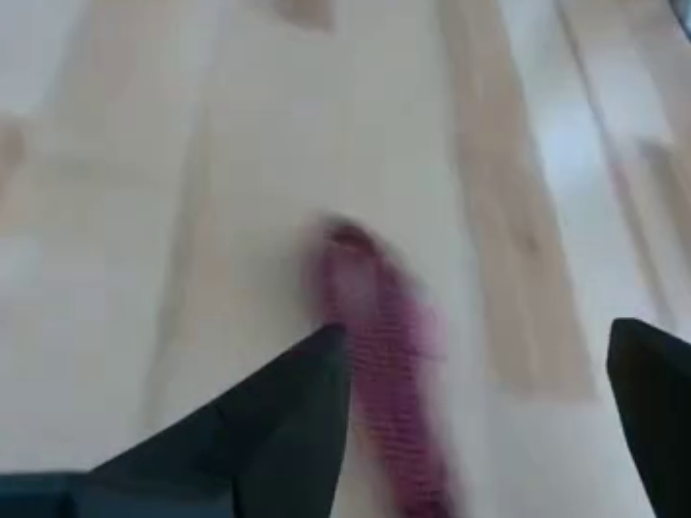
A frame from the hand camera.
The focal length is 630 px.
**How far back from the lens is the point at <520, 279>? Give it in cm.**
21.5 centimeters

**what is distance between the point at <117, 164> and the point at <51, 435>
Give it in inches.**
3.2 inches

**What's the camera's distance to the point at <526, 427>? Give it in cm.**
18.2 centimeters

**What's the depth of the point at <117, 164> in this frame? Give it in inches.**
7.6 inches

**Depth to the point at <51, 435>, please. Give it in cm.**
14.8 centimeters

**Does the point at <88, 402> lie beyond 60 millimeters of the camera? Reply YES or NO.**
YES

